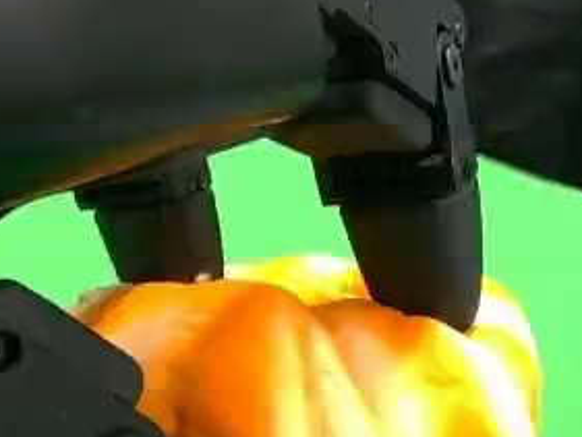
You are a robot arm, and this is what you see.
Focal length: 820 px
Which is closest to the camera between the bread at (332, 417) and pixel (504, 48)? The bread at (332, 417) is closer.
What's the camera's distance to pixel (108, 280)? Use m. The depth is 0.280 m.
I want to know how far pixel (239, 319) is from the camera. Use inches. Pixel (239, 319) sits about 5.0 in away.
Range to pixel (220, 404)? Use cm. About 12.0 cm from the camera.
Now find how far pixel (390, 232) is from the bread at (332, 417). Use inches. ~1.4 in
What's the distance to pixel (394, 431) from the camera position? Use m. Around 0.128 m.
